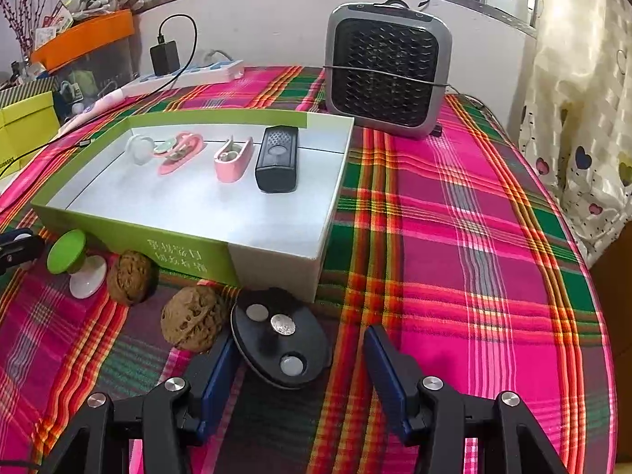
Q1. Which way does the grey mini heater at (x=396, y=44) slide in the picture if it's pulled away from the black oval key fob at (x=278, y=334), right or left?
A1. Right.

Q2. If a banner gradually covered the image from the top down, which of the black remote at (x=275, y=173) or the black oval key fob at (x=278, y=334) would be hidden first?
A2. The black remote.

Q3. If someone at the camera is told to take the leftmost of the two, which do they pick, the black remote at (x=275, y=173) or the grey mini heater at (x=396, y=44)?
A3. The black remote.

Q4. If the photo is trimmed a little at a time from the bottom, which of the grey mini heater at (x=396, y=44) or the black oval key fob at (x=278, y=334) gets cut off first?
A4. The black oval key fob.

